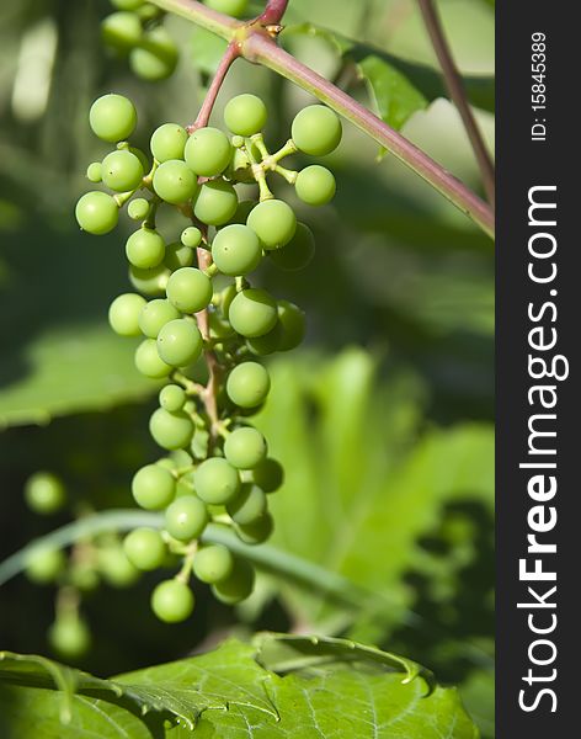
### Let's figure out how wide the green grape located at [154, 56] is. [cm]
I'd put it at 1.1 cm.

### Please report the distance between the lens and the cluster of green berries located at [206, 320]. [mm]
350 mm from the camera.

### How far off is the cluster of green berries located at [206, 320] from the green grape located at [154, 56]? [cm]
Straight line: 9.7 cm.

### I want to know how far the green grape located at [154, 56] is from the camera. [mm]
Close to 418 mm.

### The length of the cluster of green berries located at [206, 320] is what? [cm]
Best guess, 10.6 cm.

